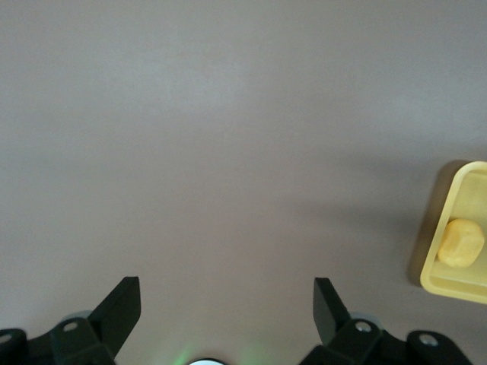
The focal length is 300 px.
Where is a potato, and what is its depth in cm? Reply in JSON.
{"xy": [461, 242], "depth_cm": 52.0}
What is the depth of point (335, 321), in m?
0.114
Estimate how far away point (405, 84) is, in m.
0.503
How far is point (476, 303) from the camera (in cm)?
57.5
